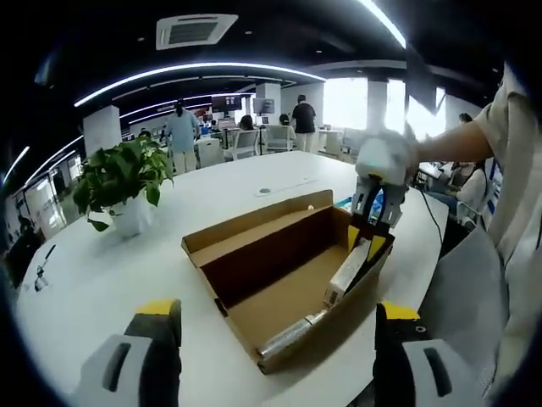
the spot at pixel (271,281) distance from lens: 0.309 m
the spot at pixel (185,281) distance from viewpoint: 0.305 m
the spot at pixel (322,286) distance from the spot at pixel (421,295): 0.214 m
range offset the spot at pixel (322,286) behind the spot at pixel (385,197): 0.053 m
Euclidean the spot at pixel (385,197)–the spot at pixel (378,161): 0.072 m
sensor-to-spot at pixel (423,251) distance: 0.356 m
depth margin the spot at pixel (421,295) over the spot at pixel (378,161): 0.051 m
